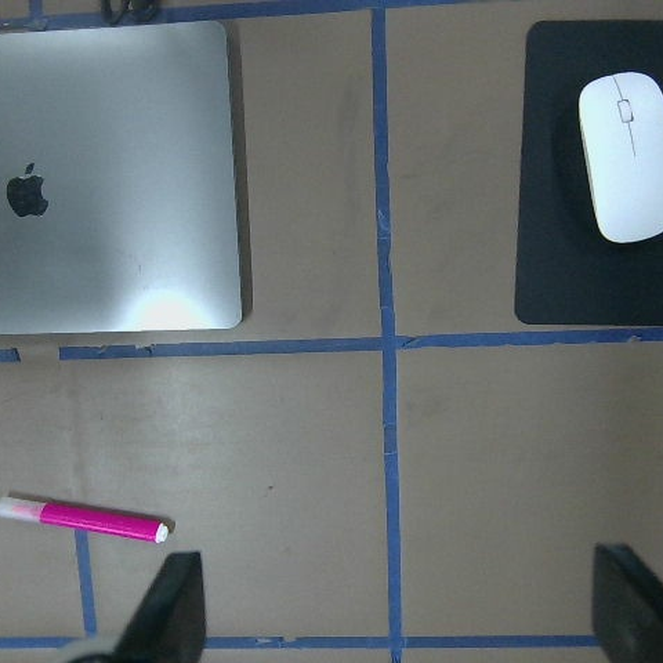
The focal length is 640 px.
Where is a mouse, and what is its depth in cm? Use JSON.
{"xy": [629, 156], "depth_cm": 42.5}
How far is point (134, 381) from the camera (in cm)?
49.1
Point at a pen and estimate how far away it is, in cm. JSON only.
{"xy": [82, 517], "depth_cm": 50.1}
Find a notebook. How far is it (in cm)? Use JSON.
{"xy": [68, 178], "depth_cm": 46.4}
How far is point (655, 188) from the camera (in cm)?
42.9
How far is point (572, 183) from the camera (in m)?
0.453
